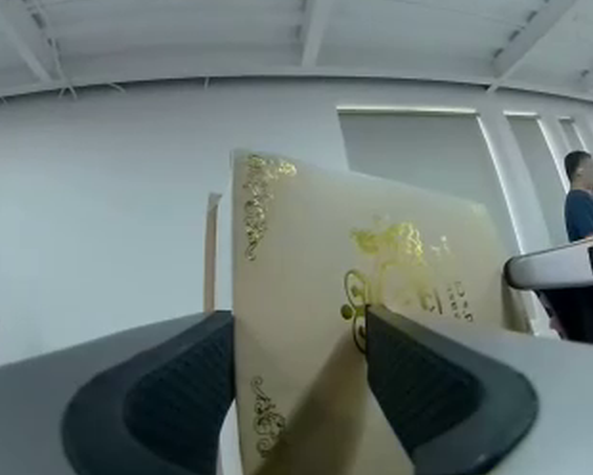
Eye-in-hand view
### Camera-wise, the spot at pixel (106, 299) or the spot at pixel (263, 96), which is closer? Reply in plain English.
The spot at pixel (106, 299), by the look of it.

### What is the depth value of the spot at pixel (115, 320)? Round it. Reply in plain English.
The spot at pixel (115, 320) sits about 1.5 meters away.

### What distance is the spot at pixel (161, 223) from the camera at? Round it. Reply in plain English.
It's roughly 1.6 meters from the lens.

### Am I right that the spot at pixel (64, 29) is closer to the camera than the spot at pixel (500, 37), or not? True or false?
true

### What distance separates the spot at pixel (150, 140) from the camera? Round it. Reply in plain English.
It's about 1.7 meters away.

